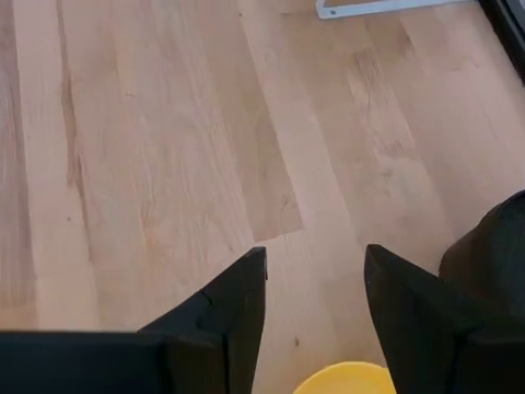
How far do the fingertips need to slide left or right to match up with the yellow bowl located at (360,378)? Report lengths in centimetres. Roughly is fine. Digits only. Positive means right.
5
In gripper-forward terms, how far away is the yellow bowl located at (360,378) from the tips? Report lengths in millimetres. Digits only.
103
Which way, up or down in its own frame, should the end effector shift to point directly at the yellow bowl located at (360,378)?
down
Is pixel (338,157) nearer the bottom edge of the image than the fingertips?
no
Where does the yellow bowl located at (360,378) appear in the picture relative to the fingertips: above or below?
below
